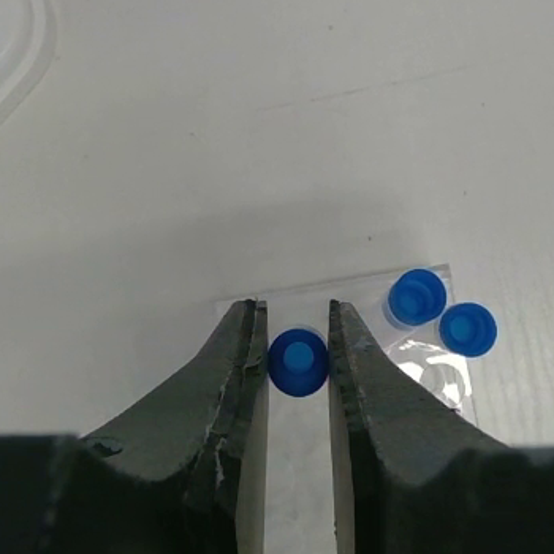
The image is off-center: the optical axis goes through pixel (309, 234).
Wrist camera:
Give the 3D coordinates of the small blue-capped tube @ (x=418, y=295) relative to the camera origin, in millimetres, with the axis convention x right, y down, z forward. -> (26, 14, 161)
